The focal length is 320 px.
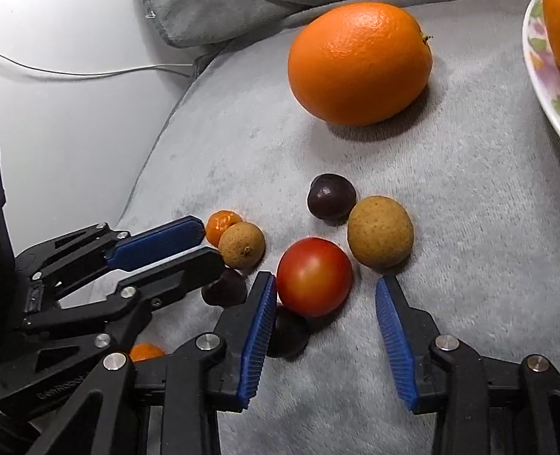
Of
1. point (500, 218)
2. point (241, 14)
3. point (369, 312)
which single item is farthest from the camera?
point (241, 14)

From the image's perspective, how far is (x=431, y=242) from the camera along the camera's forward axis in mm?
114

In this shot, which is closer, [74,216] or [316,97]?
[316,97]

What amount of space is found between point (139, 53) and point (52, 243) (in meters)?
0.30

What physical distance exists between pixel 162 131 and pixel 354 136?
313mm

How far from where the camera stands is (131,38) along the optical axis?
333mm

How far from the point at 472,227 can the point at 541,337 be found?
0.05 metres

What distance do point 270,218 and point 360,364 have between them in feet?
0.32

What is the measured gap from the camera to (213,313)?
0.599 feet

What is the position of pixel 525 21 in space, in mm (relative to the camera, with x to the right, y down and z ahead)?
(101, -86, 81)

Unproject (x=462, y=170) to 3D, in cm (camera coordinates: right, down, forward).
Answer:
(7.6, -2.3, 11.5)

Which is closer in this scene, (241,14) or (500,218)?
(500,218)

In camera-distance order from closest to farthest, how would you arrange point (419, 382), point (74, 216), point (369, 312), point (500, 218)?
1. point (419, 382)
2. point (500, 218)
3. point (369, 312)
4. point (74, 216)

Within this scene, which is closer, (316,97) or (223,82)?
(316,97)

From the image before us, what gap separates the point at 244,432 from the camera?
134mm

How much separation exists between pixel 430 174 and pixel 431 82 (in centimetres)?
5.8

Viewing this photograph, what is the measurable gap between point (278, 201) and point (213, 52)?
0.28m

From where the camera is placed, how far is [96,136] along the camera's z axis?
345 mm

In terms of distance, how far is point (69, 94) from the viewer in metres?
0.30

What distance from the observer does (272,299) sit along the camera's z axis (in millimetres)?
115

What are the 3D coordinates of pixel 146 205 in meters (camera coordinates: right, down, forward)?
(-0.146, -0.022, 0.323)

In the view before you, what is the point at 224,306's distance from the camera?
6.65 inches

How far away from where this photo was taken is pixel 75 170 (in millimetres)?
336
